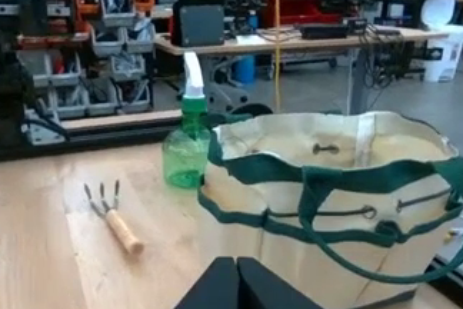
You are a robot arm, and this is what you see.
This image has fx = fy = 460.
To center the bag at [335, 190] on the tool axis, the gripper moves 8.2 centimetres to the right and 4.4 centimetres down.
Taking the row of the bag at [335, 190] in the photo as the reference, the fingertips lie below it.
